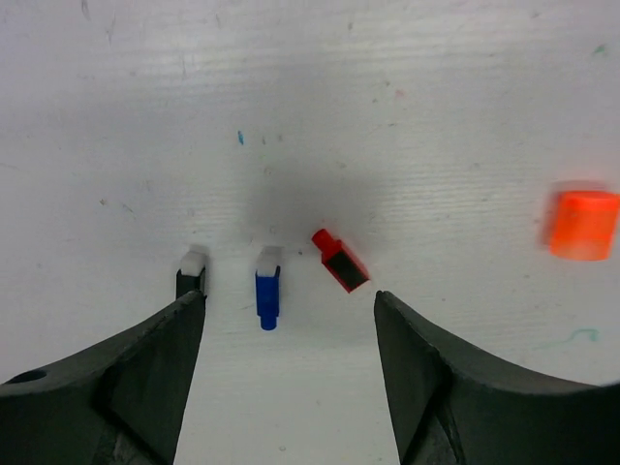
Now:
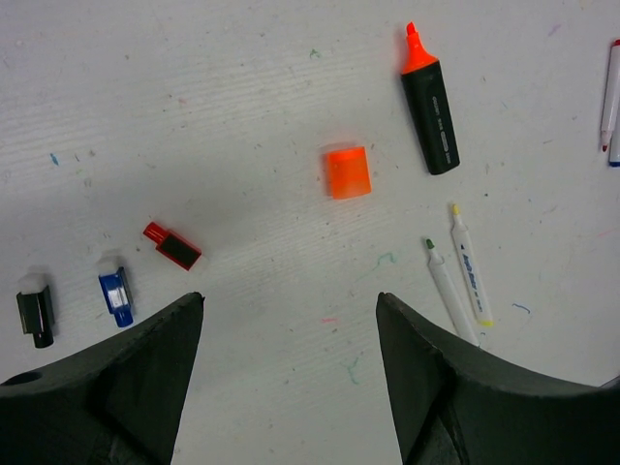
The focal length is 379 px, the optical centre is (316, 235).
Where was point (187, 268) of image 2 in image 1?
[348, 290]
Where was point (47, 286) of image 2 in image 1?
[204, 269]
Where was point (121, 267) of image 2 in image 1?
[278, 267]
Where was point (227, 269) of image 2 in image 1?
hidden
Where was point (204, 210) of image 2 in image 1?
[385, 228]
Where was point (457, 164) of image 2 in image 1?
out of view
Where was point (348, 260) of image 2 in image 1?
[534, 323]
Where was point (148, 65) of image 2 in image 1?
[373, 40]
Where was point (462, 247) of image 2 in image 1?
out of view
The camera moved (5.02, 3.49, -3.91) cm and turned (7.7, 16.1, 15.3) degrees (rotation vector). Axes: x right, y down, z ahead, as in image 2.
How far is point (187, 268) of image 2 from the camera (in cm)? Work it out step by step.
In image 1: (348, 290)
Lens distortion: small
Without the rotation = (348, 290) rotated by (-7.7, -16.1, -15.3) degrees = (262, 348)
Parallax in y = 348 - 268 = 80 px
Pixels from centre = 348 - 235 = 113 px
Depth = (focal length * move down - pixels from centre * move ahead) / parallax = (379 * 3.49 - 113 * (-3.91)) / 80 = (1322.71 - (-441.83)) / 80 = 1764.54 / 80 = 22.1 cm
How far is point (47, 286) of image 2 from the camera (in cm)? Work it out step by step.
In image 1: (204, 269)
Lens distortion: small
Without the rotation = (204, 269) rotated by (-7.7, -16.1, -15.3) degrees = (93, 378)
Parallax in y = 378 - 286 = 92 px
Pixels from centre = 378 - 235 = 143 px
Depth = (focal length * move down - pixels from centre * move ahead) / parallax = (379 * 3.49 - 143 * (-3.91)) / 92 = (1322.71 - (-559.13)) / 92 = 1881.84 / 92 = 20.5 cm
